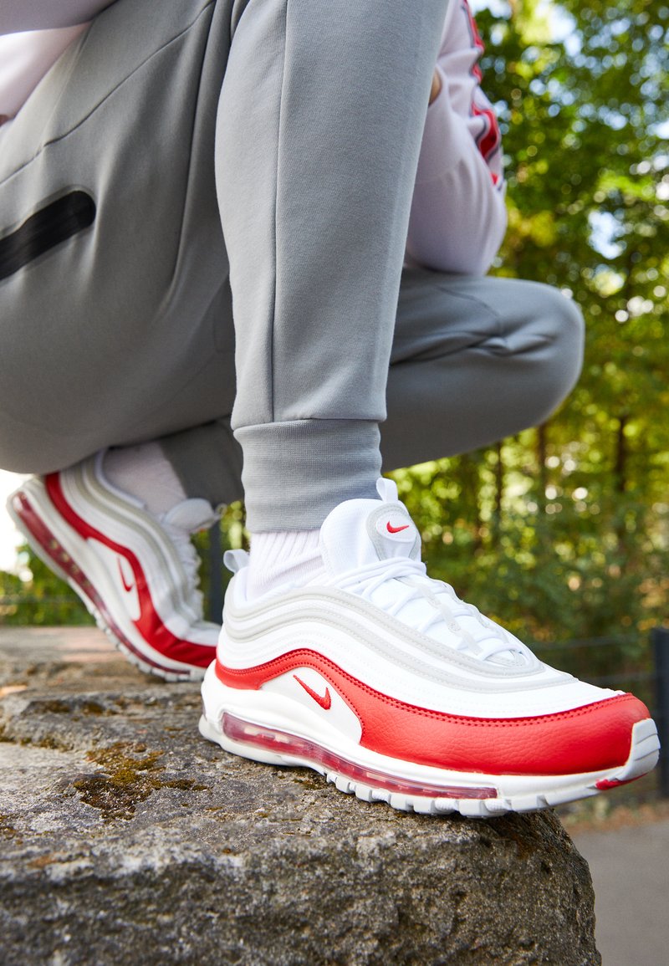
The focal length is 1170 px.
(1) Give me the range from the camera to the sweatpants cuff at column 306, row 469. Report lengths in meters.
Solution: 0.769
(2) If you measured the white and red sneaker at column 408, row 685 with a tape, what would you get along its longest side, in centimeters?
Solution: 27.3
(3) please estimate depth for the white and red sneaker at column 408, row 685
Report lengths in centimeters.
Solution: 70.3
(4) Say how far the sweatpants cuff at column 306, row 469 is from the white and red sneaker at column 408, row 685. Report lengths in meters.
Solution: 0.159
